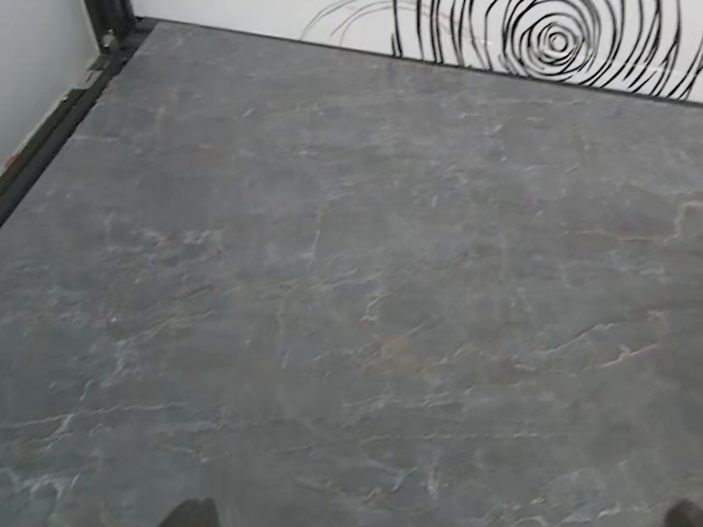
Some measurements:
Question: how far is it the spot at pixel (206, 520) to the spot at pixel (635, 280)
In mm, please.
Answer: 374

Question: Checking: how far is the spot at pixel (514, 292) from my camera right now, in mm?
Answer: 398

Question: which one is more distant the spot at pixel (154, 449) or the spot at pixel (206, 520)
Answer: spot at pixel (154, 449)

